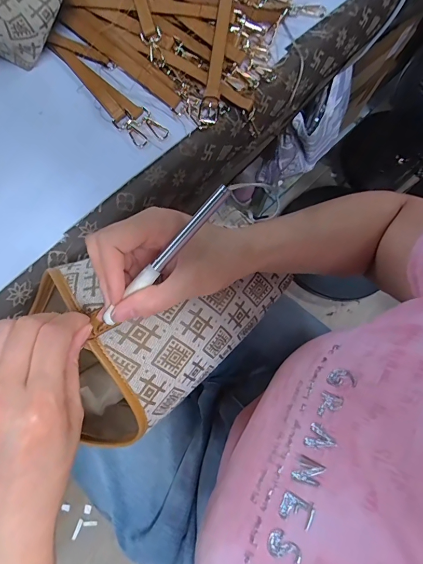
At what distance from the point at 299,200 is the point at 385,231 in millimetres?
853

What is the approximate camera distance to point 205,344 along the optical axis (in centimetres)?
33.1

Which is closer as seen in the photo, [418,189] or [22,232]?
[22,232]

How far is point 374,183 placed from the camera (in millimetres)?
1189

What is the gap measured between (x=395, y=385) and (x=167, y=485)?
0.30 m

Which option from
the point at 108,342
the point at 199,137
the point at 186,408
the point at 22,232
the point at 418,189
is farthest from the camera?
the point at 418,189

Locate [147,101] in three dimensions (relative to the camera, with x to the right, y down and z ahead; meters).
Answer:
(-0.075, -0.208, 0.408)

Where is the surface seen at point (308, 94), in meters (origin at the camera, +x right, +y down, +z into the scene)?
(0.133, -0.262, 0.513)

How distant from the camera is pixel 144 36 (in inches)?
15.97

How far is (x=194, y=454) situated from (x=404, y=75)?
56.2 centimetres

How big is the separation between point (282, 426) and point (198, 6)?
45.0 cm

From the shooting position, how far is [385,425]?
224mm

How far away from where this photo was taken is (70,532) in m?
0.93

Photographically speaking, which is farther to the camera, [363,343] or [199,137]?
[199,137]

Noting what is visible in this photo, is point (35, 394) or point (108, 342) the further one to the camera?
point (108, 342)

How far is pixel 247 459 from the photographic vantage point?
27.5 cm

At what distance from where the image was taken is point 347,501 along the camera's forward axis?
0.688 feet

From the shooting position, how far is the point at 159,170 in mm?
392

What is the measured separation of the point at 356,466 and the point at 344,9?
50.5 cm

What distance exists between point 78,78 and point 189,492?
49.0 centimetres

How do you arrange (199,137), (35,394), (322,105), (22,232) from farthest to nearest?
(322,105), (199,137), (22,232), (35,394)

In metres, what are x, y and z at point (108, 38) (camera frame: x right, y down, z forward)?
(-0.121, -0.286, 0.409)

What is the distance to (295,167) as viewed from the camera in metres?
0.67
